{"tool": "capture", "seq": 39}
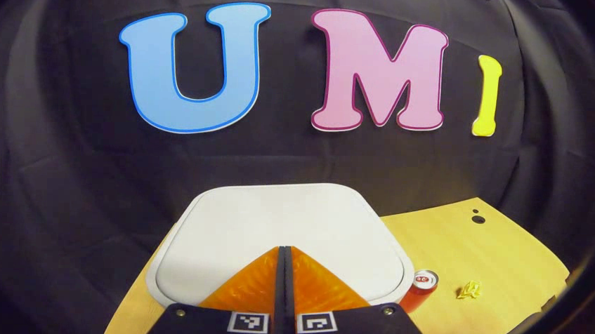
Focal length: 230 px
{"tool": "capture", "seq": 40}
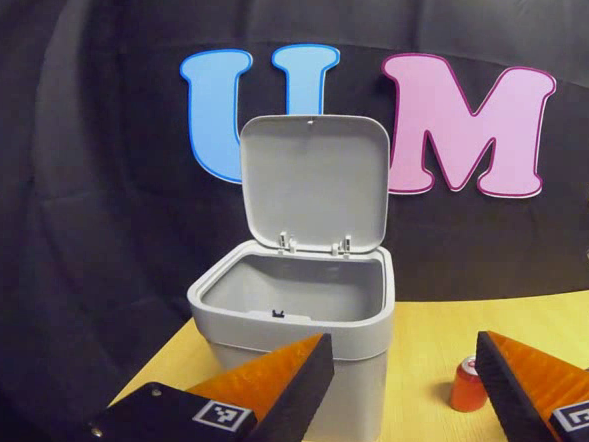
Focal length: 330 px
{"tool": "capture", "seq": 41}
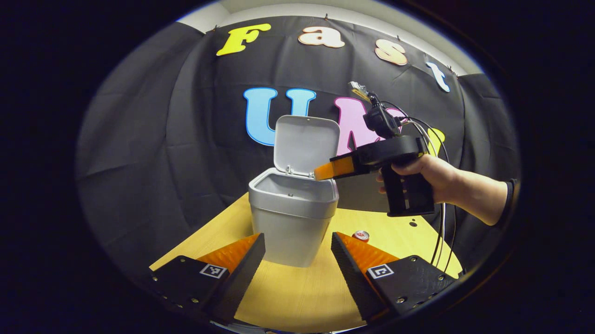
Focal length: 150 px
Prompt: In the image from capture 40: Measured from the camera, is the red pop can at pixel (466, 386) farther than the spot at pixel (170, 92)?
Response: No

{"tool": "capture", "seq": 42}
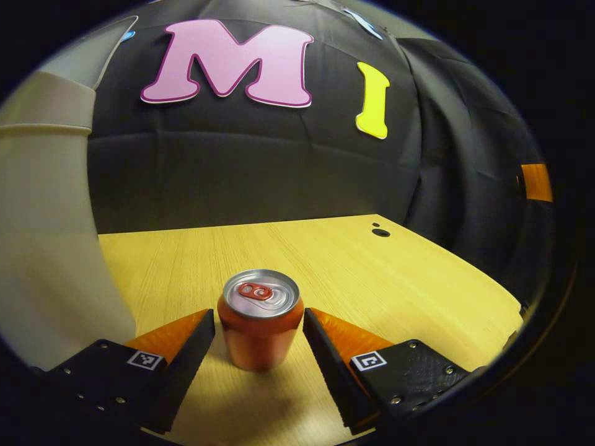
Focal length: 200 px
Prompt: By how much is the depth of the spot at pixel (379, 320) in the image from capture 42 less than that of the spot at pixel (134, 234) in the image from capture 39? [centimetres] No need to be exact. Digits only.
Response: 31

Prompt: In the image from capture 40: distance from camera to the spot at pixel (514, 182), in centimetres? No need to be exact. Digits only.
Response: 53

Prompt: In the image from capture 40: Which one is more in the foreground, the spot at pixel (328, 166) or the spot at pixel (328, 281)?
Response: spot at pixel (328, 166)

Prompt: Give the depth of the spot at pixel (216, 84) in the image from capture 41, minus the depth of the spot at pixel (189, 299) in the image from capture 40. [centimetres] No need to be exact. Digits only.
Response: 28

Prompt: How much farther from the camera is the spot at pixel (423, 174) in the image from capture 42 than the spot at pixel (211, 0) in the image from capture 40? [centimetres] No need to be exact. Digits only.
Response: 18

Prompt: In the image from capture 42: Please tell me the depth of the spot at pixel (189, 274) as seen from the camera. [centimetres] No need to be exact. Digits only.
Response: 28

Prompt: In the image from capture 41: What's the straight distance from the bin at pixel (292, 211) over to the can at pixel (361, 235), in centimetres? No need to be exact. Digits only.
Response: 31

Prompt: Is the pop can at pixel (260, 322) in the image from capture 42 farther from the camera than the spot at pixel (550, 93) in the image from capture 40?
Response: No

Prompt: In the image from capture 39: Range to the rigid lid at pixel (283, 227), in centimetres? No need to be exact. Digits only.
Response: 21

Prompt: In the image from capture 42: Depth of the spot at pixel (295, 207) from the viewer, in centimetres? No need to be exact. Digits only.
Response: 53

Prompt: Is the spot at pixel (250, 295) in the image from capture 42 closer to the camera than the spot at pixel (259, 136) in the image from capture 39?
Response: Yes

